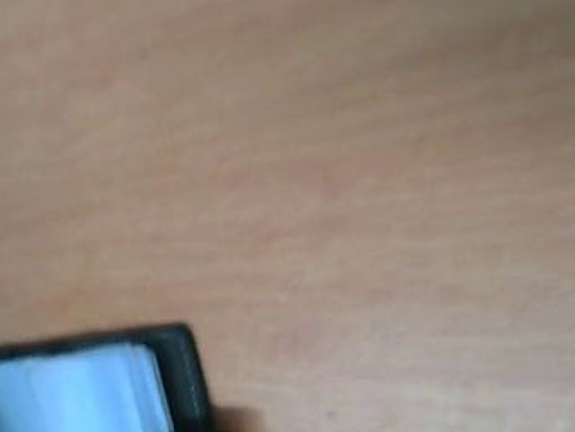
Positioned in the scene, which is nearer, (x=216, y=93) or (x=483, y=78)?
(x=483, y=78)

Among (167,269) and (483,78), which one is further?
(167,269)

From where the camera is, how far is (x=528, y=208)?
0.179 m

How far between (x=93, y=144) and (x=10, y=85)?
0.046m

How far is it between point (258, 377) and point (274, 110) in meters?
0.090

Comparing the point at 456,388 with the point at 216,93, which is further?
the point at 216,93

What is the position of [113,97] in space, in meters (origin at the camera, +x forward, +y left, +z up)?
(0.237, 0.062, 0.042)

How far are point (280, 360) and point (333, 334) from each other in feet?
0.073

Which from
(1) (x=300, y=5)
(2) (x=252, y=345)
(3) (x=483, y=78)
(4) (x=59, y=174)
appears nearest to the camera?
(3) (x=483, y=78)

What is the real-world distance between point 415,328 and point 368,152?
2.12 inches

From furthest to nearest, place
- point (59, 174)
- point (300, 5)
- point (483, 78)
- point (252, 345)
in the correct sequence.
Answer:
point (59, 174)
point (252, 345)
point (300, 5)
point (483, 78)

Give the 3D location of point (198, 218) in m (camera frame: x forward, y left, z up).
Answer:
(0.229, 0.031, -0.001)

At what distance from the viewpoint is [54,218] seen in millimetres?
260

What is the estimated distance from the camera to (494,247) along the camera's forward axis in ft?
0.605

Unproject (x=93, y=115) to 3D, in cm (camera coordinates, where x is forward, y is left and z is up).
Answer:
(24.3, 7.1, 3.6)

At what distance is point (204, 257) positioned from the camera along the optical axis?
23.0 cm

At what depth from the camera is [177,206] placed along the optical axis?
232 mm

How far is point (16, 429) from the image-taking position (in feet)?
0.908

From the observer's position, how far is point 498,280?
0.607 ft

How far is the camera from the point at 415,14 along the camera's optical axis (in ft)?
0.609

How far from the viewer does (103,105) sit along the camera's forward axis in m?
0.240

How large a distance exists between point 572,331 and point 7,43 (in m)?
0.223

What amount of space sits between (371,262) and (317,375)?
0.044 m
